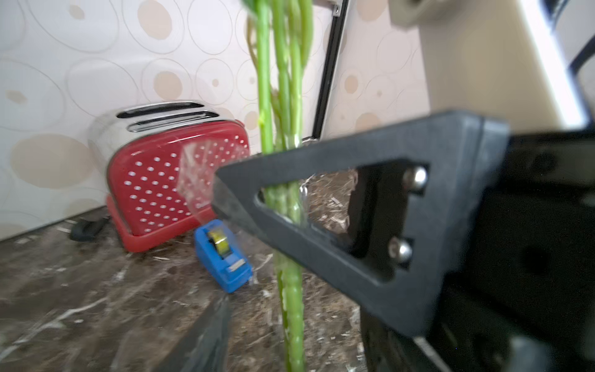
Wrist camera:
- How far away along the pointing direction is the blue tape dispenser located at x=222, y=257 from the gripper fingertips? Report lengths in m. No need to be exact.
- Roughly 0.20 meters ahead of the tips.
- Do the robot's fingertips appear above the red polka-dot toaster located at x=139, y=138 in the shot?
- No.
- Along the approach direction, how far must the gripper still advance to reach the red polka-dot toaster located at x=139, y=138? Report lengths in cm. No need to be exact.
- 24 centimeters along the approach axis.
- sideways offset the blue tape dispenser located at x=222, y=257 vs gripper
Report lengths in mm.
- About 124 millimeters to the left.
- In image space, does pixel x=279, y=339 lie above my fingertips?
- No.
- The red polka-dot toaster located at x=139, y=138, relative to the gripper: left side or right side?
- Left, as far as I can tell.
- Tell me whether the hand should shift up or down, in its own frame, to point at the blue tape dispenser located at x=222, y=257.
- You'd move down.
